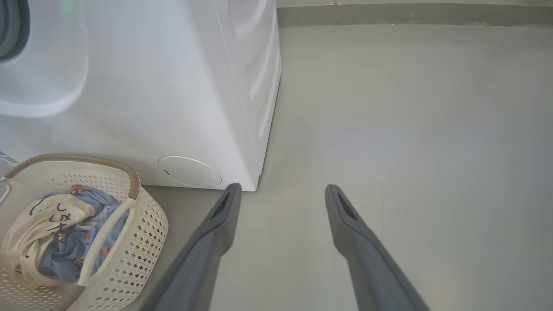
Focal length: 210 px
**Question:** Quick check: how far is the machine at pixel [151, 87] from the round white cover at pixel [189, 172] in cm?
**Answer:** 16.7 centimeters

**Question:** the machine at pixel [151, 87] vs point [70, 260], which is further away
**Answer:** point [70, 260]

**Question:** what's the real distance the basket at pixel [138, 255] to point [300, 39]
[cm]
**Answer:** 78.4 centimeters

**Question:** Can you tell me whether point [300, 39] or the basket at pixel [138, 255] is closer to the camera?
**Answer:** the basket at pixel [138, 255]

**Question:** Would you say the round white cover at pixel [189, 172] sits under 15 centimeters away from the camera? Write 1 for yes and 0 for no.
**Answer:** 0

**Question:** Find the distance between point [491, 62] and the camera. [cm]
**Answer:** 57.0 centimeters

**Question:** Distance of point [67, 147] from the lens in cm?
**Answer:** 33.5 centimeters

